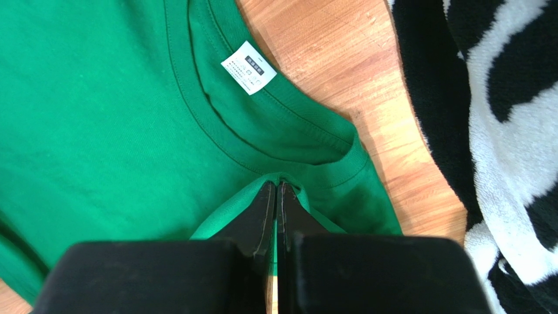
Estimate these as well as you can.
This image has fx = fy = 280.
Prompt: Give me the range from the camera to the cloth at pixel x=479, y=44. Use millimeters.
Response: 106 mm, roughly.

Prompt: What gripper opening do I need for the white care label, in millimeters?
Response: Just about 31 mm.

